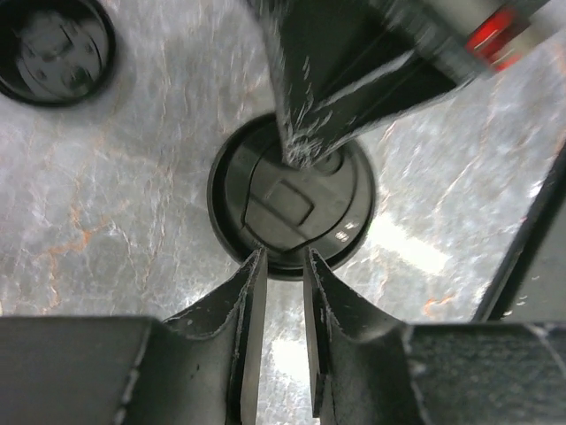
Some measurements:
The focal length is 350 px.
Prompt: what depth is the loose black lid at pixel (53, 49) at
Response: approx. 24cm

Prompt: Distance of the surface at (176, 267) from the lens?
Response: approx. 26cm

Prompt: Is the surface at (54, 139) nearer to the point the photo was taken from than the surface at (234, 141)? True or false?
Response: false

Prompt: Taking depth into account, what's the distance between the surface at (422, 42) and the loose black lid at pixel (53, 49)?
Response: approx. 27cm

Prompt: Find the depth of the surface at (32, 175).
Response: approx. 25cm

